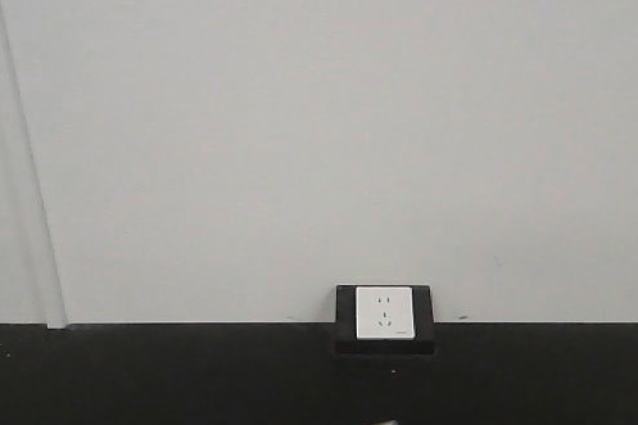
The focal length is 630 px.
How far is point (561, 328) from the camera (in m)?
1.002
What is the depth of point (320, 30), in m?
0.825
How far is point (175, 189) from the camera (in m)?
0.910
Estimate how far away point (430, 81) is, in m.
0.854
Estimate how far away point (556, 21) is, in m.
0.830
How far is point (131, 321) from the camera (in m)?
1.009
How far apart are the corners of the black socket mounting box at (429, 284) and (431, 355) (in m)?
0.115
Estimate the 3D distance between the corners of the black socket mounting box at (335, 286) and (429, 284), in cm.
14.5
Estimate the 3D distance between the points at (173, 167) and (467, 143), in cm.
41.7
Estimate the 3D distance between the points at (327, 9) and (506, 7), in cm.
23.2
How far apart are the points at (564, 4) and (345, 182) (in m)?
0.372
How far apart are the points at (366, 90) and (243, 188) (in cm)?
22.4
